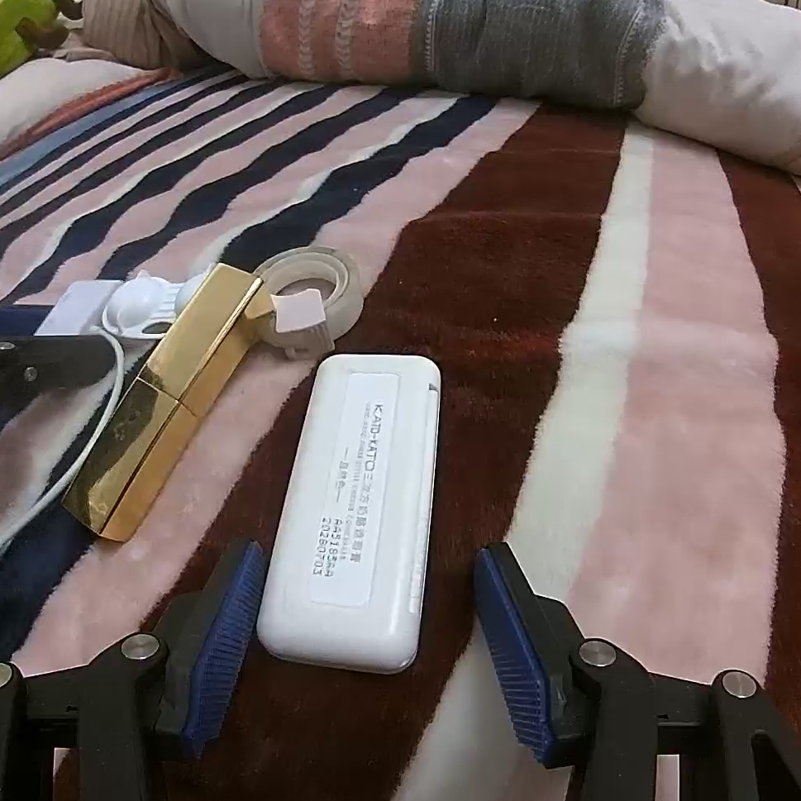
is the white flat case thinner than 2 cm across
nope

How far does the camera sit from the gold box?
13.6 cm

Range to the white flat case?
11.6 cm

